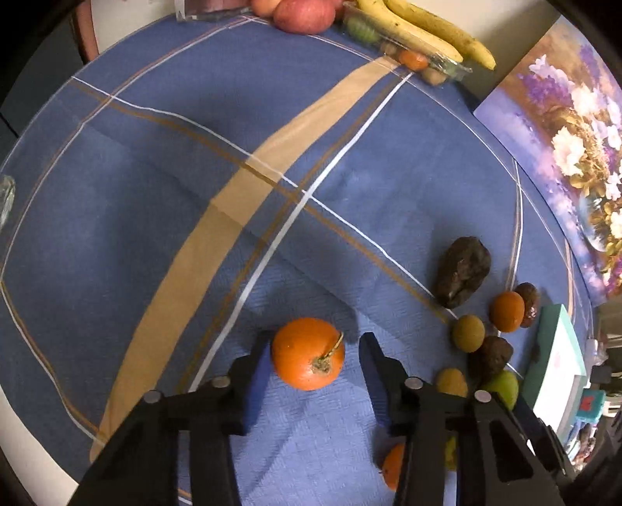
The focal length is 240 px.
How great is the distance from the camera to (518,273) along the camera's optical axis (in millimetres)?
173

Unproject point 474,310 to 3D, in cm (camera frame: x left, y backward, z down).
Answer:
(-12.0, -14.9, 2.8)

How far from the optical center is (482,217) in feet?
0.557

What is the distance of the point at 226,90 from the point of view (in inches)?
5.30

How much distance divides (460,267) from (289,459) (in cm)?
15.3

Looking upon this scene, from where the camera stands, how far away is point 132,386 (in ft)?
0.292

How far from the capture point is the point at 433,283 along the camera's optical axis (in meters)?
0.142

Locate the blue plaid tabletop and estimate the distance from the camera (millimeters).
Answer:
(117, 218), 101 millimeters

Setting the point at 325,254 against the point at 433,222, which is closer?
the point at 325,254

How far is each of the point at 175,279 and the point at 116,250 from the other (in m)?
0.043

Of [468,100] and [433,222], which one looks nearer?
[433,222]

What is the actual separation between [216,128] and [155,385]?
0.517 ft

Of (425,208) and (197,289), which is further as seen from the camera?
(425,208)

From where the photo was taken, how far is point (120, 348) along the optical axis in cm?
9.1

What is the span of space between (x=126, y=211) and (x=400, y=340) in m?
0.179

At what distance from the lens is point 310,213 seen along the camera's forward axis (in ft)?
0.426

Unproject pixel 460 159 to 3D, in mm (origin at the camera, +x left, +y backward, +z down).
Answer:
(-141, -179, -109)

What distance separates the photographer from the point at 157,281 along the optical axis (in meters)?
0.103
